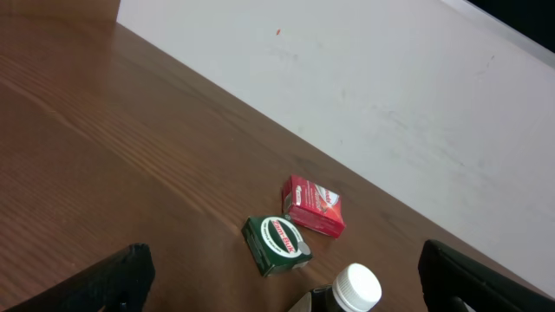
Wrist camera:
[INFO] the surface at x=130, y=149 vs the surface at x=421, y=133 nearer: surface at x=130, y=149
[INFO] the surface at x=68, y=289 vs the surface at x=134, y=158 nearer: surface at x=68, y=289
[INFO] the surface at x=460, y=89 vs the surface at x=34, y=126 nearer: surface at x=34, y=126
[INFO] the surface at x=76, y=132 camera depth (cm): 33.1
